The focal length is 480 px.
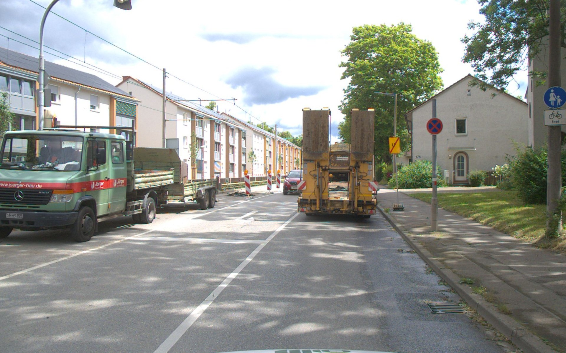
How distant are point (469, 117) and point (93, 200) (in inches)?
1374

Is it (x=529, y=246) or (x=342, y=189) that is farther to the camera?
(x=342, y=189)

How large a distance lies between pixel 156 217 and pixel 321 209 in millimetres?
5086

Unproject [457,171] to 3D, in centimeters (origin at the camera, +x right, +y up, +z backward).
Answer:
(1404, 20, -3940)

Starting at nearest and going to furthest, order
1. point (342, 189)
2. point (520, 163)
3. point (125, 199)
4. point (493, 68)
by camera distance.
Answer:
1. point (125, 199)
2. point (520, 163)
3. point (342, 189)
4. point (493, 68)

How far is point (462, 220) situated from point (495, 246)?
16.2 ft

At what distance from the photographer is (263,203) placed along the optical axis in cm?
2301

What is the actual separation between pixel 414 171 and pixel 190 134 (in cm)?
3009

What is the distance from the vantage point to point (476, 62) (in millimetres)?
22960

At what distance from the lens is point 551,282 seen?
6.21m

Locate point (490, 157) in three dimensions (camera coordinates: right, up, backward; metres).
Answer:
(16.54, 1.29, -38.77)

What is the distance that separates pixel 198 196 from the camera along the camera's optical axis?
1874 cm

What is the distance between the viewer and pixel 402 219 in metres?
15.1

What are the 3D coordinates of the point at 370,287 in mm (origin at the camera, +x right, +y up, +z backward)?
(1151, -1505, -6572)

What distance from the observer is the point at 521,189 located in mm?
15133

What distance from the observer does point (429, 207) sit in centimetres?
1908

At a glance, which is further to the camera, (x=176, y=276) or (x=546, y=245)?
(x=546, y=245)

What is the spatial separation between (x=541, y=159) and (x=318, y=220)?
7019 millimetres

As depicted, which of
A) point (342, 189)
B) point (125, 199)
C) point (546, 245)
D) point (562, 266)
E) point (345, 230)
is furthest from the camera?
point (342, 189)

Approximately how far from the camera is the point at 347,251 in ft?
31.3

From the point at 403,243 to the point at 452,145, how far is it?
31.0 m

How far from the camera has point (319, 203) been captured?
586 inches

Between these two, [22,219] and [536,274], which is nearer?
[536,274]
